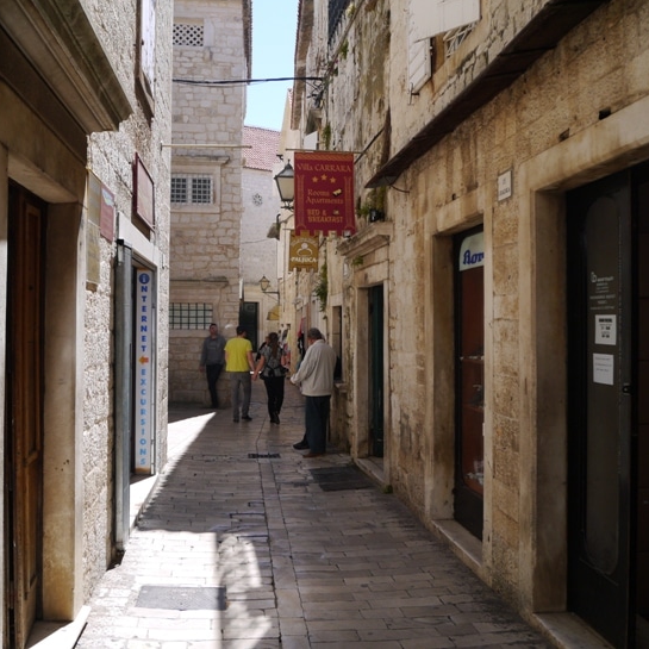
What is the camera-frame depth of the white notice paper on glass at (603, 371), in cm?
377.1
